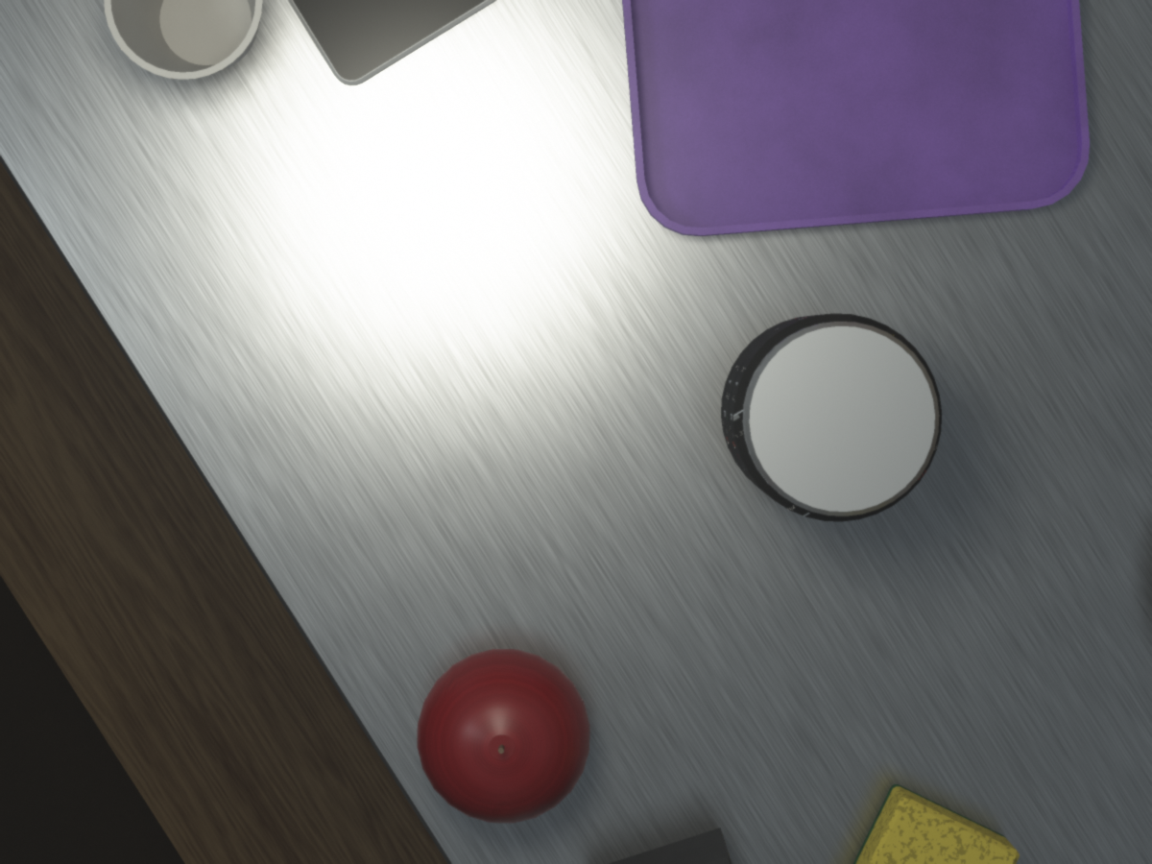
Q: Now find how far the spot at pixel x=256, y=647 is from the jar seen at x=831, y=416. Answer in a sentence.
A: The distance from the jar seen at x=831, y=416 to the spot at pixel x=256, y=647 is 1.09 m.
Q: Report the depth value at the spot at pixel x=569, y=750. Answer in a sentence.
A: The spot at pixel x=569, y=750 lies at roughly 1.26 m from the camera.
Q: Which of the spot at pixel x=256, y=647 and the jar seen at x=831, y=416 is at the front, depth-wise? Answer in a sentence.
A: In this photo, of the spot at pixel x=256, y=647 and the jar seen at x=831, y=416, the one closer to the camera is the jar seen at x=831, y=416.
